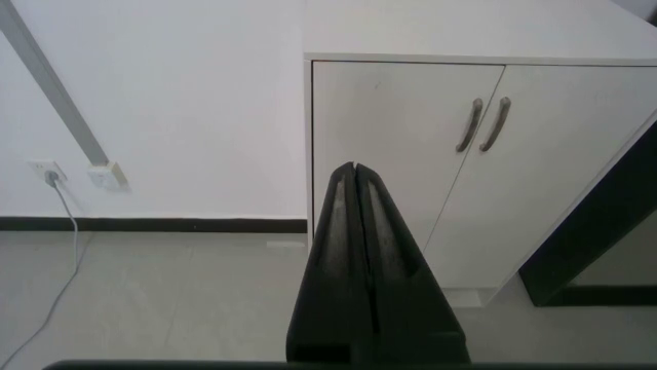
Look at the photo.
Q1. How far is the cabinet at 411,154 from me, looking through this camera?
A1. 51.4 cm.

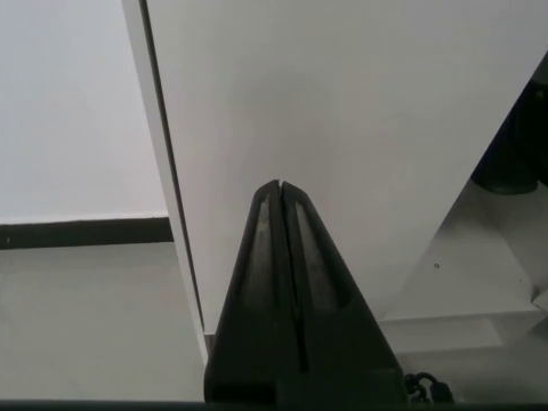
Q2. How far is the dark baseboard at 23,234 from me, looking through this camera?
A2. 65.7 cm.

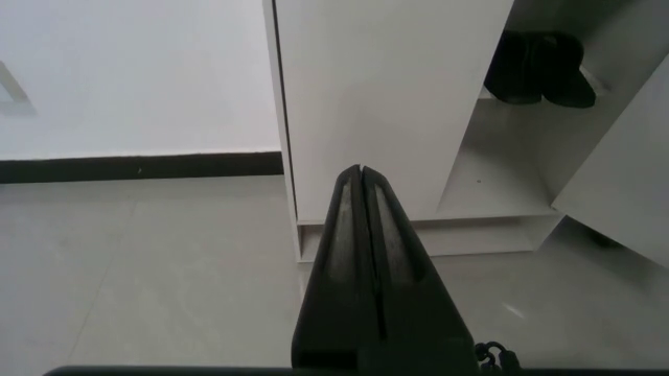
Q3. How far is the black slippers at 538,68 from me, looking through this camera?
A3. 52.0 cm.

